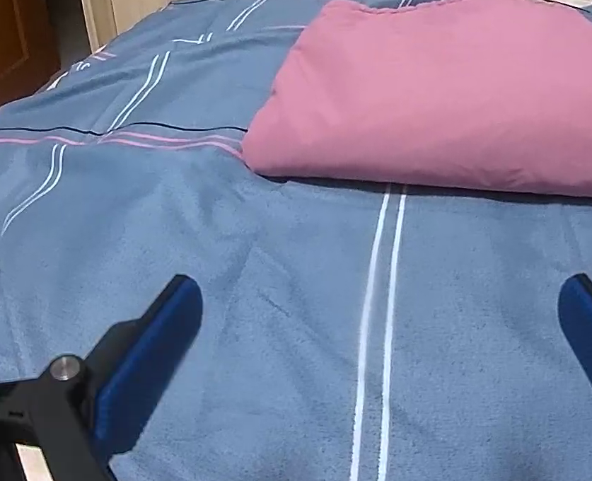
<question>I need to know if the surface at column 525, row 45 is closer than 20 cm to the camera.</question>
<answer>no</answer>
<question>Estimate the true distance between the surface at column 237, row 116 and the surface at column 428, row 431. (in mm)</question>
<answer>It comes to 332 mm.</answer>
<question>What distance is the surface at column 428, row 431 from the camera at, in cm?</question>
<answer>Its depth is about 19.8 cm.</answer>
